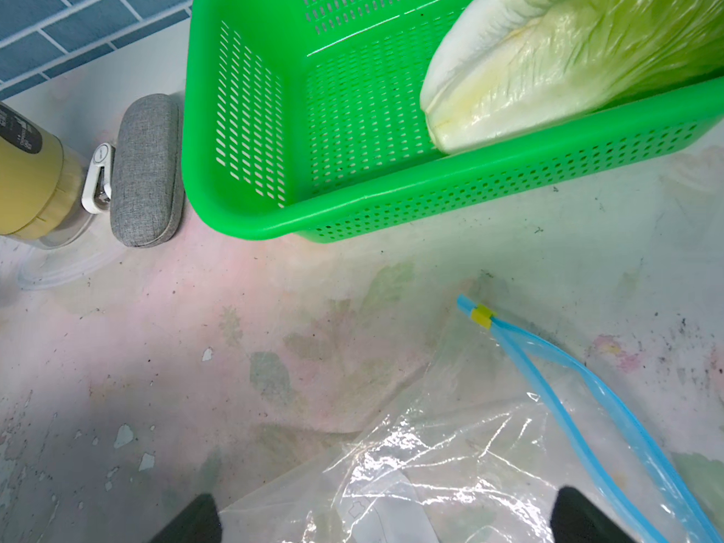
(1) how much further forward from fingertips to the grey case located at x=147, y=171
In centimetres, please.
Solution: The grey case located at x=147, y=171: 30.8 centimetres.
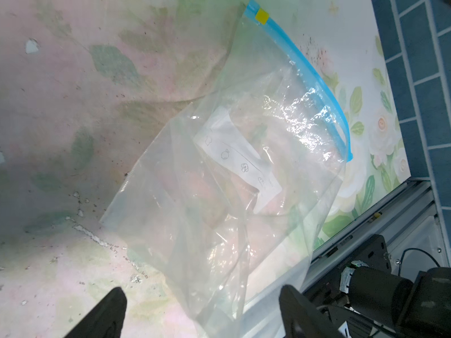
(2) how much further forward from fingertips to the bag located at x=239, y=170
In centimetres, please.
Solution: The bag located at x=239, y=170: 14.2 centimetres.
